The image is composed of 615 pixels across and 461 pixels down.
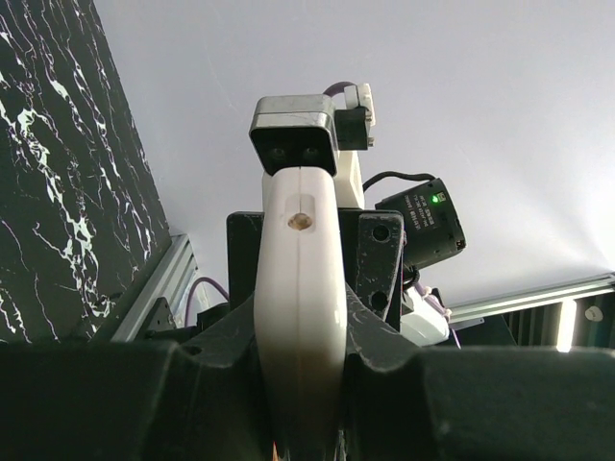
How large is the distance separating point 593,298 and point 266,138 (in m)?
2.93

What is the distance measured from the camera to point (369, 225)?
186 millimetres

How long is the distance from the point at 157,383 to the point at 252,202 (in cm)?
69.6

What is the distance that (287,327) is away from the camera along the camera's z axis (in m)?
0.07

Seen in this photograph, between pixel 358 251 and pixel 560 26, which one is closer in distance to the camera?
pixel 358 251

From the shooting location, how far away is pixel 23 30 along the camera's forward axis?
35.4 centimetres

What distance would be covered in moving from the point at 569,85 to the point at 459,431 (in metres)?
0.85

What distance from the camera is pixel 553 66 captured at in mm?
660

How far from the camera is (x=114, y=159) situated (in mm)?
491

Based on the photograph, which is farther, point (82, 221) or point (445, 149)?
point (445, 149)

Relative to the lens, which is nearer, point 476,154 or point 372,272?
point 372,272

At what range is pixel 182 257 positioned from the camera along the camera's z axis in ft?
2.24

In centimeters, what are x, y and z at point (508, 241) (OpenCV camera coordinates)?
(43.1, 1.6, 80.3)

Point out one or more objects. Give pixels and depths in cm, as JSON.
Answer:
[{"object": "remote control", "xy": [300, 278], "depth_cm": 6.9}]

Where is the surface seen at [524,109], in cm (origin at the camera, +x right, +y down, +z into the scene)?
(39.9, -23.1, 68.8)

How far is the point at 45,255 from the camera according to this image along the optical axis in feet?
1.07

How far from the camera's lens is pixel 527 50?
2.122 ft

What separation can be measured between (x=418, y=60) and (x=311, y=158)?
55.4 cm
